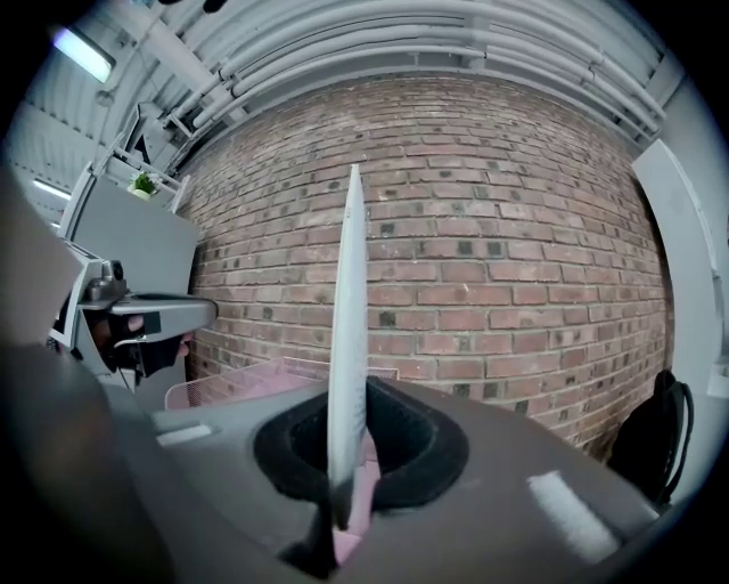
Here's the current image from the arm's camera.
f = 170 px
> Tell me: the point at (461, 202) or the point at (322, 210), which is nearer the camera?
the point at (461, 202)
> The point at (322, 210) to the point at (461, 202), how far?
about 40.4 centimetres
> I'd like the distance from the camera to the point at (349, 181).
about 48.8 centimetres
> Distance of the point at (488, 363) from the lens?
about 34.1 centimetres
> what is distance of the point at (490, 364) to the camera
about 33.9 centimetres
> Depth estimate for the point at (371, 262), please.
about 43.6 centimetres
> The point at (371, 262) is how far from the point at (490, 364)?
about 38.6 centimetres
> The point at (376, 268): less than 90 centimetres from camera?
yes
